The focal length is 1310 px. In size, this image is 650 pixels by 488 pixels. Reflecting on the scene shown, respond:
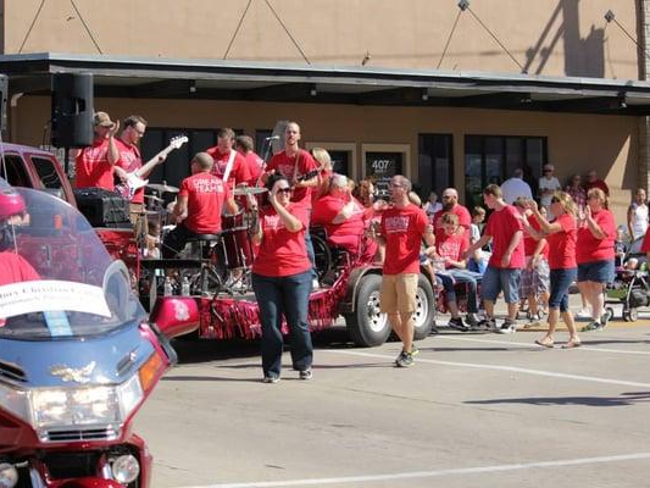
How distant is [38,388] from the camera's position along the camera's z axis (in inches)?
202

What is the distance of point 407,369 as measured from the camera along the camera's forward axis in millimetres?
13421

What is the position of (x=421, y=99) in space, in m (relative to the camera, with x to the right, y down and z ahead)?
(1.79, -2.68, 24.34)

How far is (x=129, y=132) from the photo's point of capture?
15.4 m

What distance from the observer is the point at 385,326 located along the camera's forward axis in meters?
15.3

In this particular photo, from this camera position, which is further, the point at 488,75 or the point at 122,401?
the point at 488,75

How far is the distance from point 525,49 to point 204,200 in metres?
15.1

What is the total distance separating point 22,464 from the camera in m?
5.28

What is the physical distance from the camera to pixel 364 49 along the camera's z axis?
25353 millimetres

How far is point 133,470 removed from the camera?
18.1ft

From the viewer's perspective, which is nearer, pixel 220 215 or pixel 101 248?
pixel 101 248

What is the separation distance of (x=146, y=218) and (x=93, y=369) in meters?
8.66

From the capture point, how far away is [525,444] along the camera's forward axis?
9.41 meters

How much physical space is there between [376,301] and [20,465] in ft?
32.6

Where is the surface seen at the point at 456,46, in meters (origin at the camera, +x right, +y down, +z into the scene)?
(2.66, -3.98, 26.52)

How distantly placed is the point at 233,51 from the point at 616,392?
13499mm

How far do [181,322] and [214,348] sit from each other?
949 cm

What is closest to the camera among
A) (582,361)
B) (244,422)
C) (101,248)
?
(101,248)

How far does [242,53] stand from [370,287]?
32.9 feet

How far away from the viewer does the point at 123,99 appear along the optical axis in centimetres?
2284

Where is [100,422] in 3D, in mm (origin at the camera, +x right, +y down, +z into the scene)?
(-889, 708, 5217)

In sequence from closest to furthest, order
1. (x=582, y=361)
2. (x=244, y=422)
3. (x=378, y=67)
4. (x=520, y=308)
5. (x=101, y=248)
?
(x=101, y=248) → (x=244, y=422) → (x=582, y=361) → (x=520, y=308) → (x=378, y=67)

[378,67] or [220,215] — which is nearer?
[220,215]
